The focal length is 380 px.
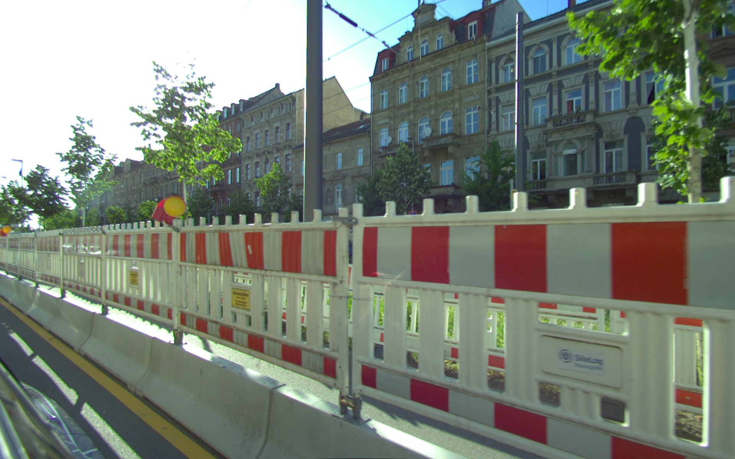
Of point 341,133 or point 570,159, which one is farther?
point 570,159

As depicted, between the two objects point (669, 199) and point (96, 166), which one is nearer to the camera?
point (96, 166)

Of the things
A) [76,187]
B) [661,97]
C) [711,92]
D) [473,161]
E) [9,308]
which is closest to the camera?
[661,97]

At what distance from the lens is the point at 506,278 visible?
3453mm

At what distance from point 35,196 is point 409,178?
2201cm

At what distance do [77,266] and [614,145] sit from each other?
108 ft

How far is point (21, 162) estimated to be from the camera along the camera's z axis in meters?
23.6

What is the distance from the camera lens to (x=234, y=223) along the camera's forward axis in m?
53.2

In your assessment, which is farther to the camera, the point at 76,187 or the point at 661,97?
the point at 76,187

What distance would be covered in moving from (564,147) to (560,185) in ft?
8.50

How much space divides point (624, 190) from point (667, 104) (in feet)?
79.6

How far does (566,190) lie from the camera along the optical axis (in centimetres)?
2471

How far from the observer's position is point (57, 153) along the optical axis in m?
15.6

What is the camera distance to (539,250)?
1.42 metres

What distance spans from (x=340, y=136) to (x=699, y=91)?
3.40m

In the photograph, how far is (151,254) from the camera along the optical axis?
13.5 feet

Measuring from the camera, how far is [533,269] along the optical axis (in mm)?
12562

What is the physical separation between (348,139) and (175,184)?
74370 mm

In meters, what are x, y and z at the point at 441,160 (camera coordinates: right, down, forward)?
(6.81, -5.62, 32.62)

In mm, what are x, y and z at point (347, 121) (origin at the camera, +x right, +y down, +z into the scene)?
(-83, -576, 2126)

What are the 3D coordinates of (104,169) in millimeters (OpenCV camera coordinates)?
(-11247, -2491, 16698)

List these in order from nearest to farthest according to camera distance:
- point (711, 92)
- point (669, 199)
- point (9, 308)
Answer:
point (711, 92) → point (9, 308) → point (669, 199)

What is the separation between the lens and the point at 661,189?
884 inches
